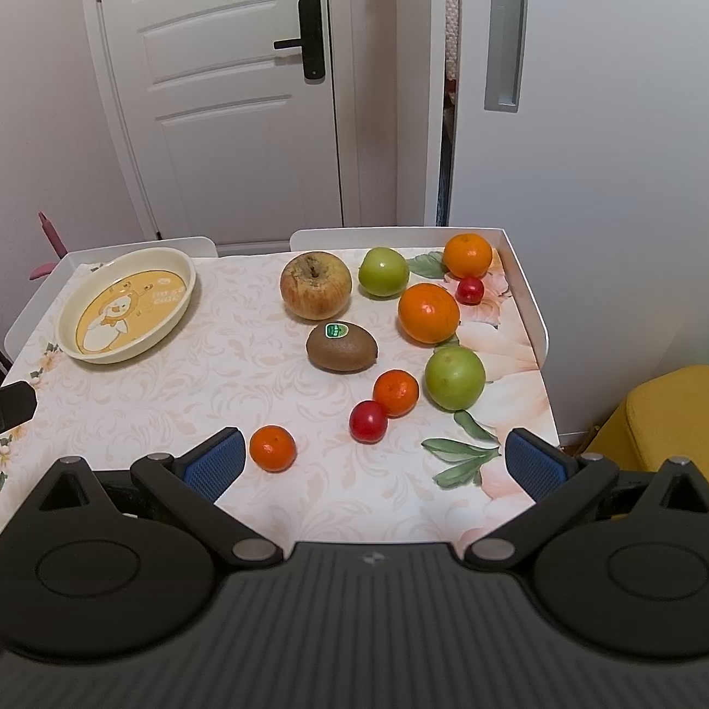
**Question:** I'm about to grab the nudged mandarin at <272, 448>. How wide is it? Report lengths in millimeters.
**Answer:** roughly 39 millimeters

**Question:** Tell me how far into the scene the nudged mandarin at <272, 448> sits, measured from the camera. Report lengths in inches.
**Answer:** Maybe 11.6 inches.

